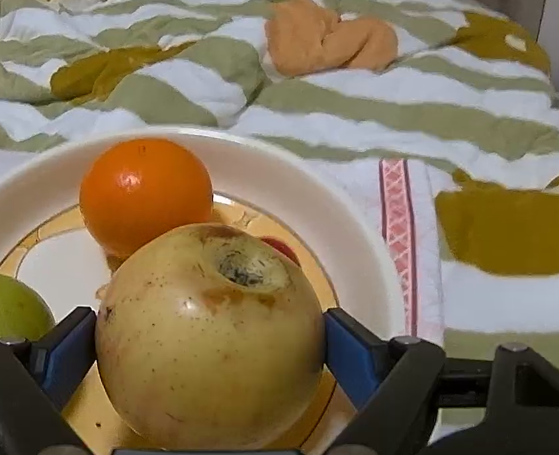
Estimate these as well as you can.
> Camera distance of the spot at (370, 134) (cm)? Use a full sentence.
The distance between the lens and the spot at (370, 134) is 61.0 cm.
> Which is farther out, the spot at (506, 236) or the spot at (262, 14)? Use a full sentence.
Of the spot at (506, 236) and the spot at (262, 14), the camera is farther from the spot at (262, 14).
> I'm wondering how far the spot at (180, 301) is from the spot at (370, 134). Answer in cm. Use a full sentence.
The distance separating the spot at (370, 134) and the spot at (180, 301) is roughly 53.5 cm.
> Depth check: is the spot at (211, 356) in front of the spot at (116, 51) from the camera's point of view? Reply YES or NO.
YES.
